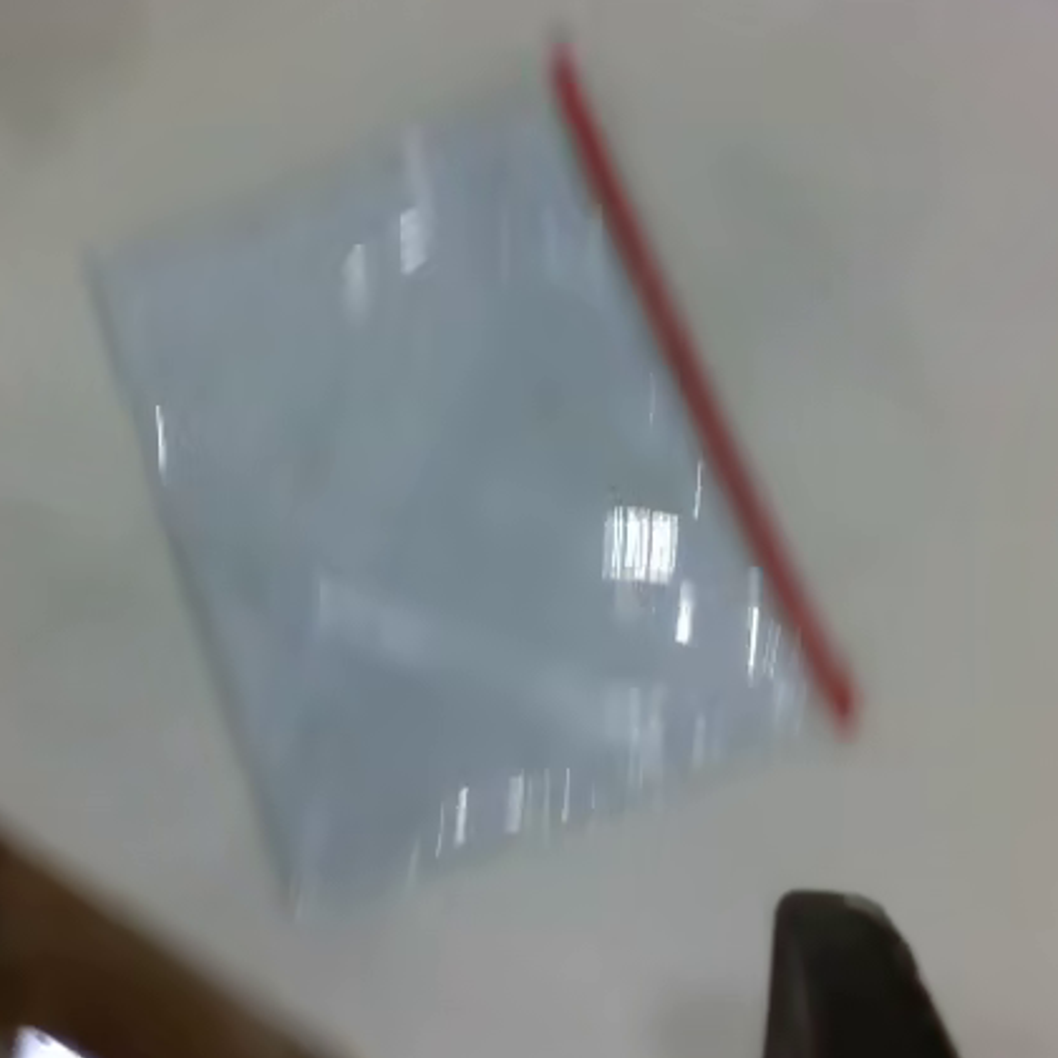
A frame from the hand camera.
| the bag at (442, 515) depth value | 63 cm. |
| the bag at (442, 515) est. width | 23 cm. |
